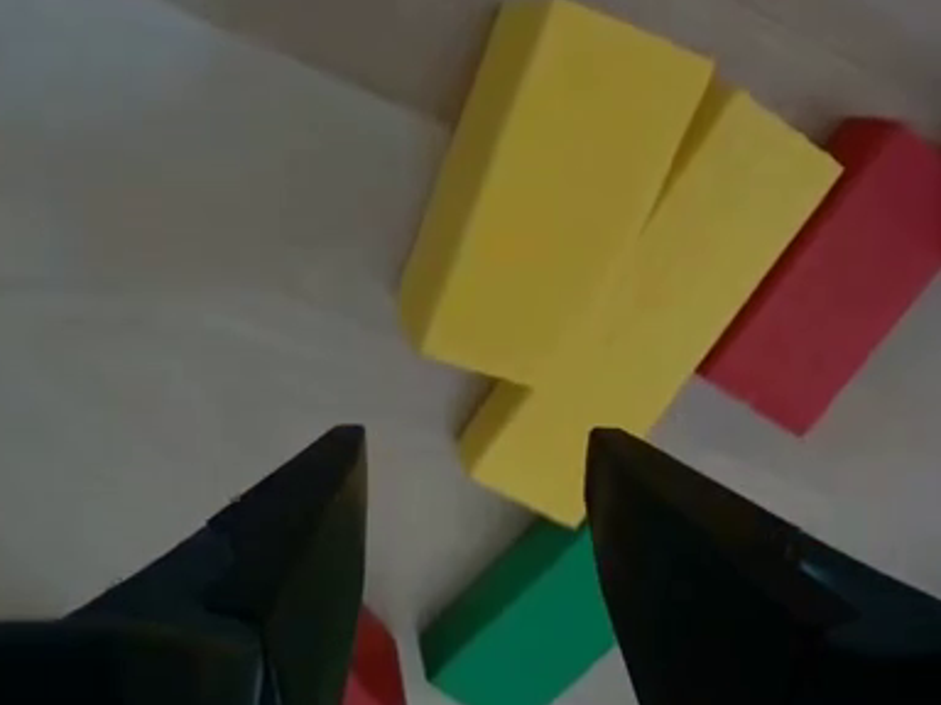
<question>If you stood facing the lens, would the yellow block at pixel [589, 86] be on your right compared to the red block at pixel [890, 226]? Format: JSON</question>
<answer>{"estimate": "yes"}</answer>
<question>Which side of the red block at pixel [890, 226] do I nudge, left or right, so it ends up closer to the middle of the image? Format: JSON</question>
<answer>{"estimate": "right"}</answer>
